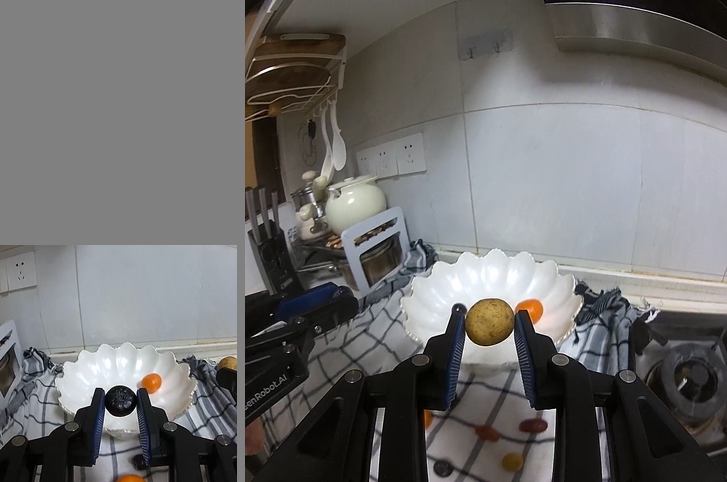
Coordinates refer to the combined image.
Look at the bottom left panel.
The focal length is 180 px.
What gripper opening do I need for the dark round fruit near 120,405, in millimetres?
22 mm, roughly.
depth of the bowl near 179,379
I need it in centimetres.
I'd say 38.0 cm.
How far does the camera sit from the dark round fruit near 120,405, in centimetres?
Roughly 11.4 cm.
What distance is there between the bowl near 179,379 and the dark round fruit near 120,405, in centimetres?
Roughly 29.9 cm.
